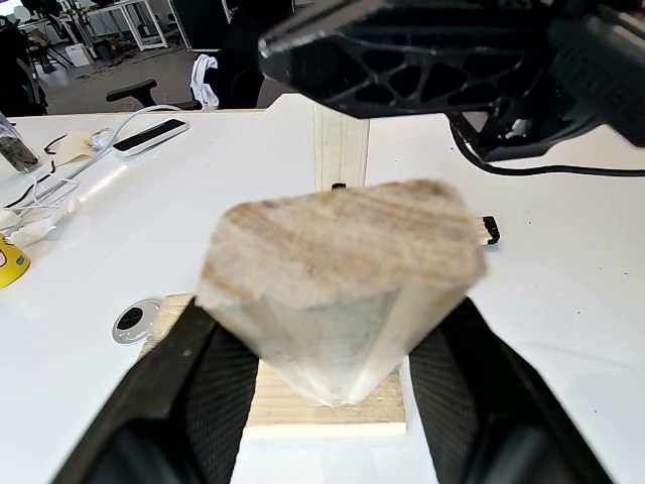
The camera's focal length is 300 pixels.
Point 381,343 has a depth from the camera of 6.8 cm.
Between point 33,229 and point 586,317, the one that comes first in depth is point 586,317.
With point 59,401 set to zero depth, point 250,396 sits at -16.0 cm.
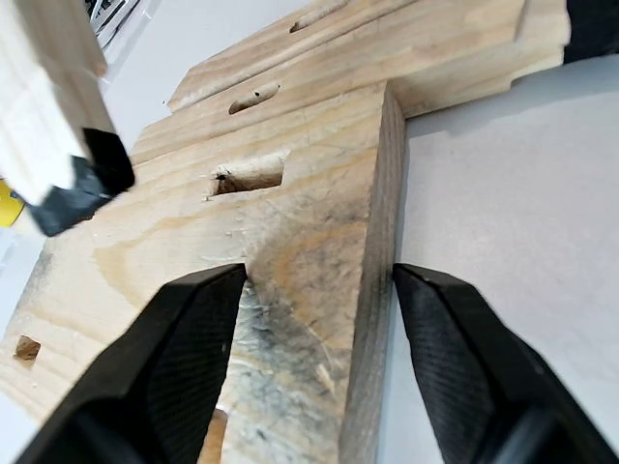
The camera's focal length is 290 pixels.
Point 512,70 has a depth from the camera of 9.9 cm.
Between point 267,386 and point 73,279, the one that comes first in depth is point 267,386.
